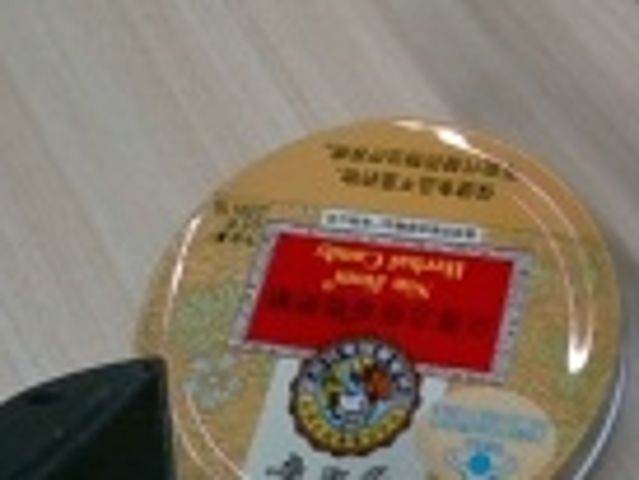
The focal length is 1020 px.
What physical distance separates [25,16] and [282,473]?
0.422 ft

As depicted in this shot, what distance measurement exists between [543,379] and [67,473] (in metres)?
0.077

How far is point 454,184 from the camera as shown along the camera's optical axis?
15.5cm

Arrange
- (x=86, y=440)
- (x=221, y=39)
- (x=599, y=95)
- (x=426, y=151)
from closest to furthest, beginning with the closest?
(x=86, y=440) < (x=426, y=151) < (x=599, y=95) < (x=221, y=39)

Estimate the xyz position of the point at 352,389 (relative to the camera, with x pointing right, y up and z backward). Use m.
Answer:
(0.005, -0.021, -0.142)

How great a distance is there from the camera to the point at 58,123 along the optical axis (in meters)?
0.211

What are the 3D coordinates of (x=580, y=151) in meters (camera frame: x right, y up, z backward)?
(0.047, 0.016, -0.179)

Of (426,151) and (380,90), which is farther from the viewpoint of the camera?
(380,90)

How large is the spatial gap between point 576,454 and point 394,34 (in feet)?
0.332

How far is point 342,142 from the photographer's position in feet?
0.535

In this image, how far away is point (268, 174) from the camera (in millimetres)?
163

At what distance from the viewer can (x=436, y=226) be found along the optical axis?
15.2 cm

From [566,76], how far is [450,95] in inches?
0.87

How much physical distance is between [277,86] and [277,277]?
0.060 meters

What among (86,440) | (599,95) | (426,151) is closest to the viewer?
(86,440)

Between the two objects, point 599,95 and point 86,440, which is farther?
point 599,95

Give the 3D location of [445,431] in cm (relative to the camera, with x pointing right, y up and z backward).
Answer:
(1.7, -2.6, -13.5)

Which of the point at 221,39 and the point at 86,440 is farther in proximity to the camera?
the point at 221,39

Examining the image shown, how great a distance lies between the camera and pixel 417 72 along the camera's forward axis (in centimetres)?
19.6

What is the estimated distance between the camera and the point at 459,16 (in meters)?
0.201

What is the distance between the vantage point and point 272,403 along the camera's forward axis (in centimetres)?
14.4

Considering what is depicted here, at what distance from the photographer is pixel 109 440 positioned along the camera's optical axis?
7.9 centimetres
